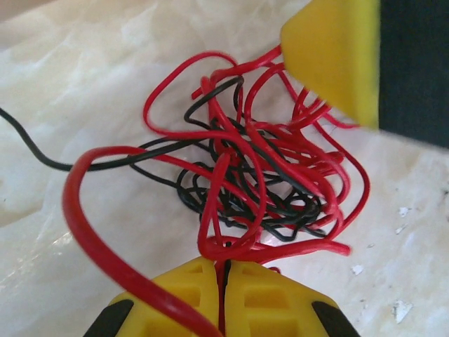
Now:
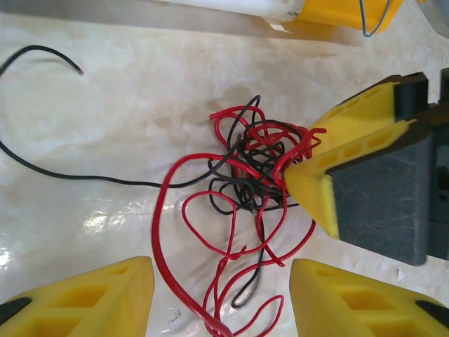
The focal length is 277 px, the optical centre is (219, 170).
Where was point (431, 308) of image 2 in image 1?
on the gripper
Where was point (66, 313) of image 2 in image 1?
on the gripper
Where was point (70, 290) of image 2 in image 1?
on the gripper
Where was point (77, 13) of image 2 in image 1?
out of view
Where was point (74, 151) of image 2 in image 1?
out of view
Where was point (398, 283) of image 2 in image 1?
[398, 328]
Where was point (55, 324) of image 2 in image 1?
on the gripper
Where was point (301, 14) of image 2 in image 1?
out of view
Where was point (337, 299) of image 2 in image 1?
on the gripper
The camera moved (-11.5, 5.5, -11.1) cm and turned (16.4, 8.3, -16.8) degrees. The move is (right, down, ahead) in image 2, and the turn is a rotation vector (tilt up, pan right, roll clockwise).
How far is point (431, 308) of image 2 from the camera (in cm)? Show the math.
In image 1: it moves with the camera, so can't triangulate
Depth by eye ≈ 6.2 cm
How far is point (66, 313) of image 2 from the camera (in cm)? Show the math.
In image 1: it moves with the camera, so can't triangulate
Depth by eye ≈ 6.0 cm
